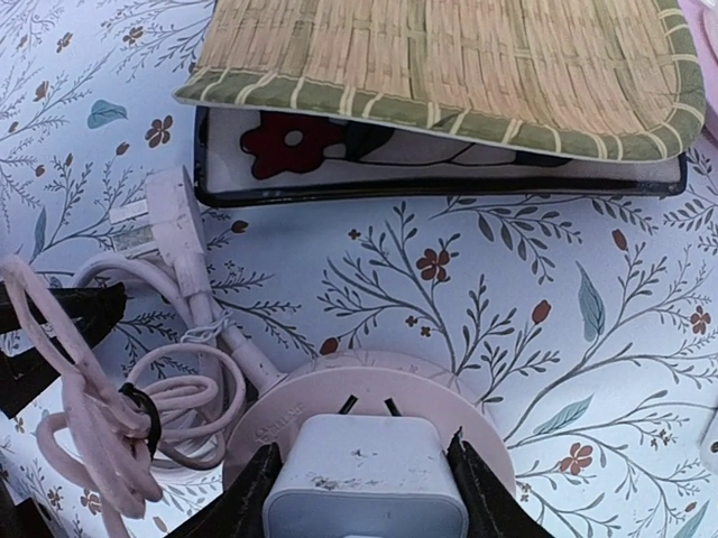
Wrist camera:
[INFO] more distant: point (269, 197) or point (375, 492): point (269, 197)
[INFO] point (194, 280) distance from viewpoint: 5.0 inches
[INFO] point (661, 135)–point (375, 492) distance: 5.5 inches
[INFO] point (467, 136) depth value: 4.1 inches
